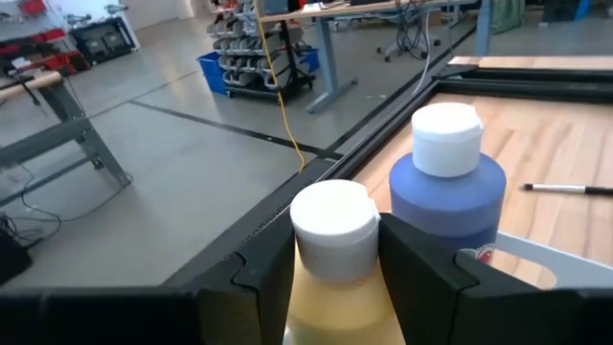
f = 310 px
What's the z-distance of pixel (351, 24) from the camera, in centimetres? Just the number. 483.1
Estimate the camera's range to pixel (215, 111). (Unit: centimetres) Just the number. 313.3
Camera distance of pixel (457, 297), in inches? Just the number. 2.3
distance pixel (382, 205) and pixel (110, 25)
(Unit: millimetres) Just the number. 6750
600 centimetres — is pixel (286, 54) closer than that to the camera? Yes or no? yes
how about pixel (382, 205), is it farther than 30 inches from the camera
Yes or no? no
